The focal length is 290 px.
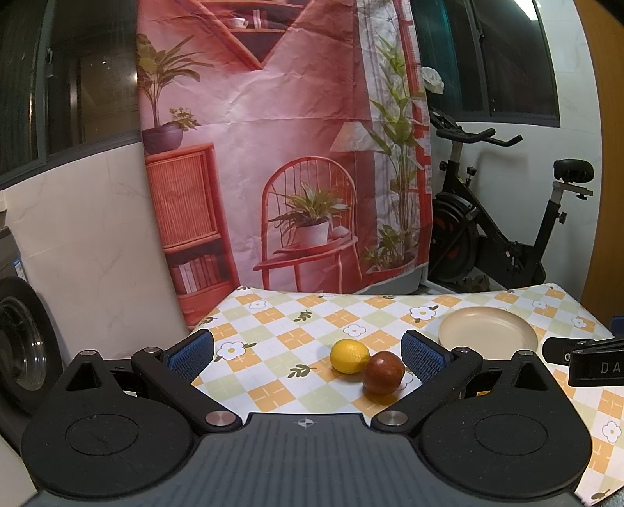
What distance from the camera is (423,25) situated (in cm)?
150.9

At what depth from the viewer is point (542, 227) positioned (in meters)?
0.970

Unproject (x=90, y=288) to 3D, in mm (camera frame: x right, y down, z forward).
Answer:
(-896, 104, 970)

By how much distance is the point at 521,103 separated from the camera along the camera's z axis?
1.121 meters

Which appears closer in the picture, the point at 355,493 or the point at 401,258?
the point at 355,493

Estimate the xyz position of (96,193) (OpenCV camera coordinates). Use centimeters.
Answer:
(-81.5, -27.1, 90.0)

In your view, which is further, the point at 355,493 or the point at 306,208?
the point at 306,208

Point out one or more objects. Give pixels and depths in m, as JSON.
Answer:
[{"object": "checkered table", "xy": [281, 324], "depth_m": 0.603}]

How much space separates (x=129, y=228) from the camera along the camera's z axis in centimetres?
100.9

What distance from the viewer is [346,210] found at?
1.146 m

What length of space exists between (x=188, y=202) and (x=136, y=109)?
0.610m

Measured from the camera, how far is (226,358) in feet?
1.653

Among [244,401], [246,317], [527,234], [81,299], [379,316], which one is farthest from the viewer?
[527,234]

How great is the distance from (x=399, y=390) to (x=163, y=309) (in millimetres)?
1088

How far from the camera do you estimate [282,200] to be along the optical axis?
3.259 ft

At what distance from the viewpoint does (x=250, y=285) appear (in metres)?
1.018

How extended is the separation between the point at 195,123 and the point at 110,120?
56.5 centimetres

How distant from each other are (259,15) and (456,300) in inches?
42.64
